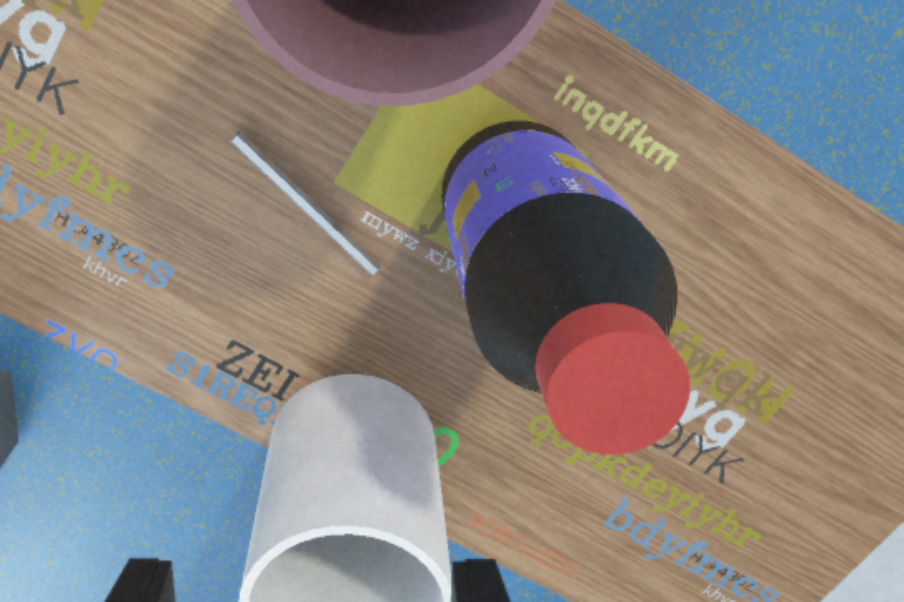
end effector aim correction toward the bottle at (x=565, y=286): right: 5 cm, up: 2 cm
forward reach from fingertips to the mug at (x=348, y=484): 12 cm
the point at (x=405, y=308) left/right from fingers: right: 2 cm
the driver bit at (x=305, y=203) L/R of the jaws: left
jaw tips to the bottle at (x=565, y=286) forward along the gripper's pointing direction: 7 cm
